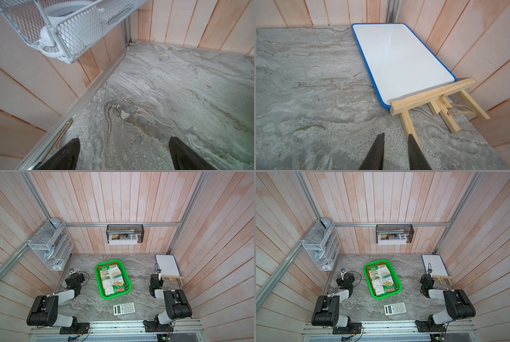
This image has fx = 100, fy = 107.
Laterally, the wooden easel located at (432, 96) lies away from the gripper tips by 7.0 centimeters to the right.
Seen from the wrist camera, the blue-rimmed whiteboard located at (402, 61) sits off the gripper axis vertically, at 0.8 centimeters up.
The wooden easel located at (432, 96) appears at a camera distance of 19.7 centimeters.
The approach-axis offset between the TCP and the blue-rimmed whiteboard located at (402, 61) is 20.5 centimeters.
The side of the gripper that the blue-rimmed whiteboard located at (402, 61) is on is the right.
